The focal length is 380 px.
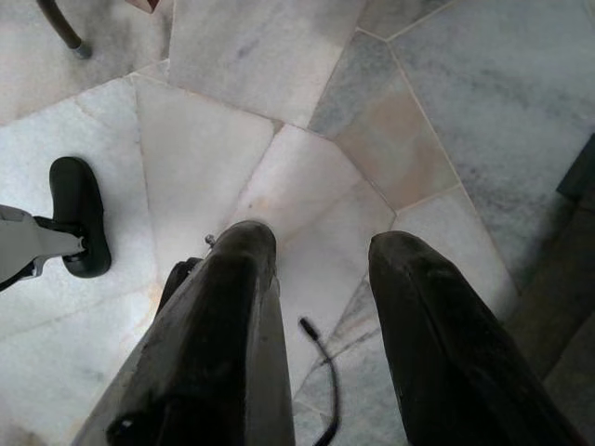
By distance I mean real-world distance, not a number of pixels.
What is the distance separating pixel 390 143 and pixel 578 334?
36.4 cm

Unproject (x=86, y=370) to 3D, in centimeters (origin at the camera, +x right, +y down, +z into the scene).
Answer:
(-36.6, 26.6, 65.6)

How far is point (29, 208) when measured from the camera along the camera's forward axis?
2.042ft

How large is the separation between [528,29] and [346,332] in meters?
0.58

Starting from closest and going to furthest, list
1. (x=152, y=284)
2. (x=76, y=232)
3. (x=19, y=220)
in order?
(x=19, y=220)
(x=76, y=232)
(x=152, y=284)

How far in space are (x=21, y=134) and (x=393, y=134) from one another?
0.61 metres

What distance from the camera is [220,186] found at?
0.62 metres

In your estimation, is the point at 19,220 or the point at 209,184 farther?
the point at 209,184

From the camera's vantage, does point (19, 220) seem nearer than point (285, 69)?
Yes

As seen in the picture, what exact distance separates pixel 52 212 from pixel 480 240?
0.73 meters

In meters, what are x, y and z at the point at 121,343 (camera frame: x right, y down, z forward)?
(-0.302, 0.216, 0.650)

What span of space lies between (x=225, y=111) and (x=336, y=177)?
0.692 ft

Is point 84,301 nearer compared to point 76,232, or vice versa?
point 76,232

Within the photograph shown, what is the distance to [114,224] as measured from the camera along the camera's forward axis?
24.65 inches

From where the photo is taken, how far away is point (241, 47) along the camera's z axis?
0.59 metres

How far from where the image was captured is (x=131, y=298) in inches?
25.22

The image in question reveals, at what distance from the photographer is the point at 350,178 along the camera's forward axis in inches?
24.59

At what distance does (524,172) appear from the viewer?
62.4 cm

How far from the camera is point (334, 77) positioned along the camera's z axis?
1.957 feet

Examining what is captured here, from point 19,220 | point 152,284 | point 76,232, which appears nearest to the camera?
point 19,220

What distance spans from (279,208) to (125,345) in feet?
1.18

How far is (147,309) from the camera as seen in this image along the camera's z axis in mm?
643

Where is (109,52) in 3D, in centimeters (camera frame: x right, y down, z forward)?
(-29.2, -26.4, 58.6)
